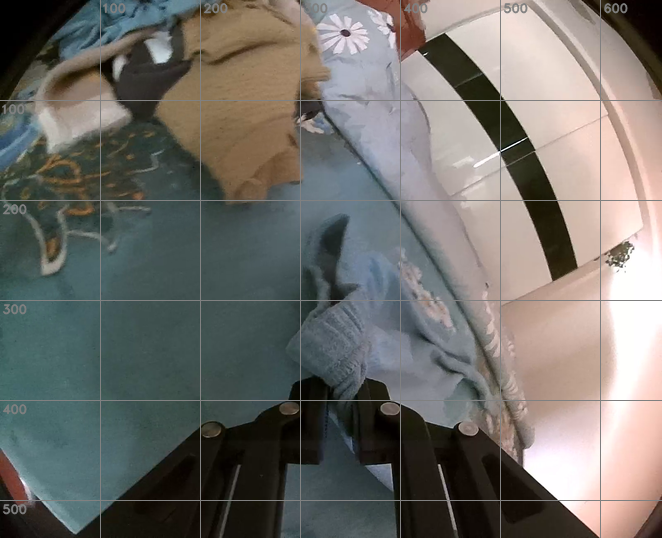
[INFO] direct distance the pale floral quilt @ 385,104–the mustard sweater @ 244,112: 66 cm.
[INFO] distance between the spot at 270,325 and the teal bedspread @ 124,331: 10 cm.
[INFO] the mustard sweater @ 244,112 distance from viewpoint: 15 cm.
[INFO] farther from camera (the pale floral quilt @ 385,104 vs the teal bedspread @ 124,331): The pale floral quilt.
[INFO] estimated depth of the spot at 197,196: 17 cm.
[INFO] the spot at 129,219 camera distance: 12 cm.
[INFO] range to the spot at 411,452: 6 cm.
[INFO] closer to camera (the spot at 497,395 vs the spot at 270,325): The spot at 270,325.
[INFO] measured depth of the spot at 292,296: 20 cm.
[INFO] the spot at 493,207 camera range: 155 cm.
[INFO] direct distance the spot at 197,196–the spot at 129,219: 6 cm.
